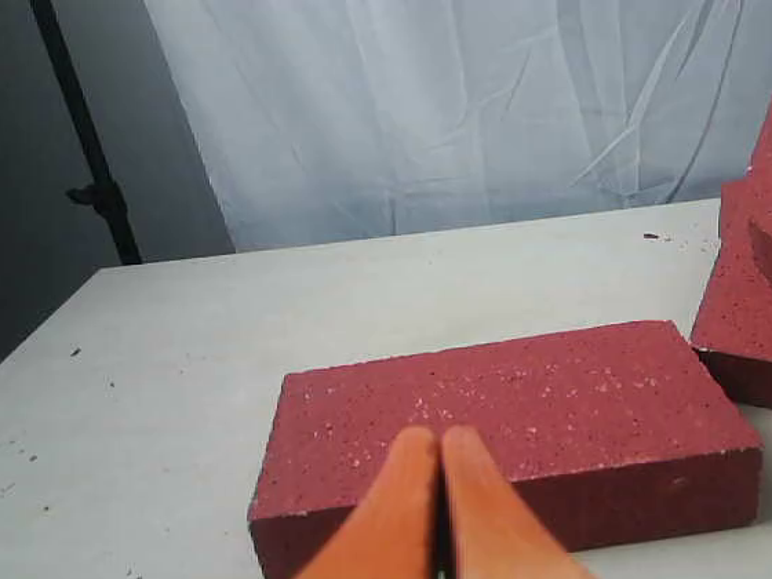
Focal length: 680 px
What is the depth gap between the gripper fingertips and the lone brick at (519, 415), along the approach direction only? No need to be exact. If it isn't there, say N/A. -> 206 millimetres
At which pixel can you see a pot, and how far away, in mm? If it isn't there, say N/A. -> N/A
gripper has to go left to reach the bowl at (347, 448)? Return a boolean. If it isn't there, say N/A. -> N/A
